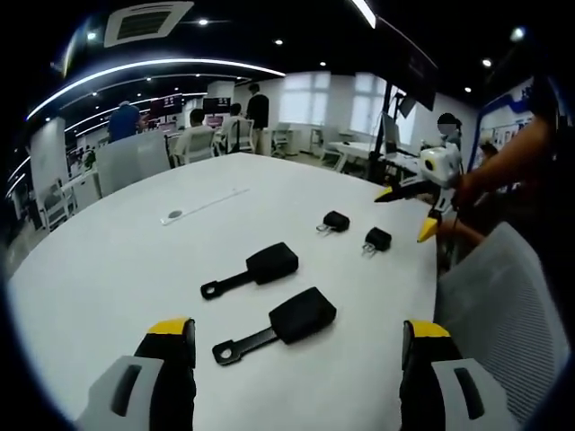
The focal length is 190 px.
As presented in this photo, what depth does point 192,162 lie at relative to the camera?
2039 millimetres

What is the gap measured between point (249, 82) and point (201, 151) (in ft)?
13.410

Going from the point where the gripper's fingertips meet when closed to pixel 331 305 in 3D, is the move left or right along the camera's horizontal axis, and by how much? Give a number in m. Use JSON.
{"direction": "right", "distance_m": 0.040}

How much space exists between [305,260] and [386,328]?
6.95 inches

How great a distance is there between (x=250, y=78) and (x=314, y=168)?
552.3 cm

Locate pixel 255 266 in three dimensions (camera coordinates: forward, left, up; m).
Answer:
(0.279, 0.061, -0.056)

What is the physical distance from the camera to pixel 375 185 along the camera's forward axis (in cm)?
74.0

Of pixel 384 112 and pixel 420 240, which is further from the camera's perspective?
pixel 384 112

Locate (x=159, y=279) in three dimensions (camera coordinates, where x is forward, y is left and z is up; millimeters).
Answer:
(253, 231, -85)

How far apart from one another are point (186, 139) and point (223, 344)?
240.0 cm

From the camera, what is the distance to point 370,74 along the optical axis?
2789 millimetres

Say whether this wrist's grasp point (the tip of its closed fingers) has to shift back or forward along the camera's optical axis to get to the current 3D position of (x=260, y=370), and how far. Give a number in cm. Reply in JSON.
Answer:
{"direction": "forward", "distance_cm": 5.1}

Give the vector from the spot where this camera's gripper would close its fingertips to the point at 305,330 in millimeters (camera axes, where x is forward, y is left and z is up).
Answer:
(82, -7, -59)

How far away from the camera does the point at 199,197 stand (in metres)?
0.524

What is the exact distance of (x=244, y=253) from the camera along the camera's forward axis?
333mm

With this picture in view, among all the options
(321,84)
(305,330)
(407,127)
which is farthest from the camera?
(321,84)

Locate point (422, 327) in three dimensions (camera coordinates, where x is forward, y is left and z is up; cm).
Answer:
(7.9, -7.1, -5.5)

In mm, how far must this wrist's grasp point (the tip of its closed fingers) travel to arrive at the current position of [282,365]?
113

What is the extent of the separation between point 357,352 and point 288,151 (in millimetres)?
4416

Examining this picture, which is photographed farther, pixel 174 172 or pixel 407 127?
pixel 407 127

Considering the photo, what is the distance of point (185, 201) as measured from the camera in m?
0.504

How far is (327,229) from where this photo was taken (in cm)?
41.3

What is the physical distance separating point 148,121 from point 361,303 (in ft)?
12.438

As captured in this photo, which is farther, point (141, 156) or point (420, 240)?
point (141, 156)

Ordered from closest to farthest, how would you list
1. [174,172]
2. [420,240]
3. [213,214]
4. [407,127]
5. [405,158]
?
1. [420,240]
2. [213,214]
3. [174,172]
4. [405,158]
5. [407,127]

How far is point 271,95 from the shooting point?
4.269 meters

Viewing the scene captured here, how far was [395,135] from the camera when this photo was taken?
91.0 centimetres
